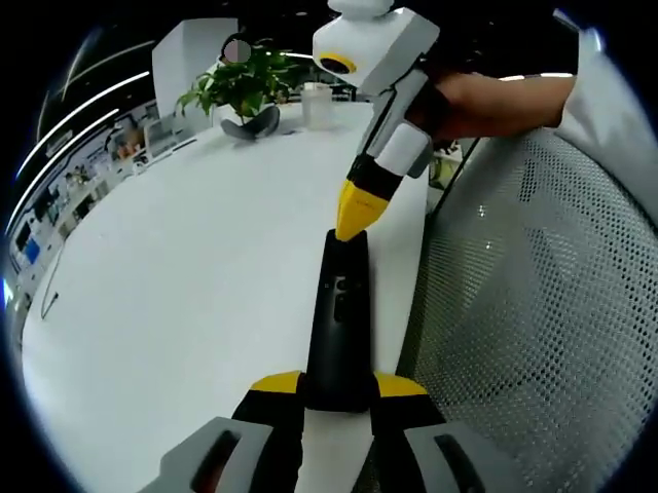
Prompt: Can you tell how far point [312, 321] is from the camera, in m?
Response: about 0.153 meters

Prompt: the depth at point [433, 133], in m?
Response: about 0.103 meters

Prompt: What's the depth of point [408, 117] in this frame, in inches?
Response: about 3.8 inches

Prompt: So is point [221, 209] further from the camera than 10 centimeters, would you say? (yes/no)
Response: yes

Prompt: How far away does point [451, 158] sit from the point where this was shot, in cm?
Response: about 86.6 centimeters

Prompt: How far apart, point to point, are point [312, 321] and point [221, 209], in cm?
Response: about 21.4 centimeters

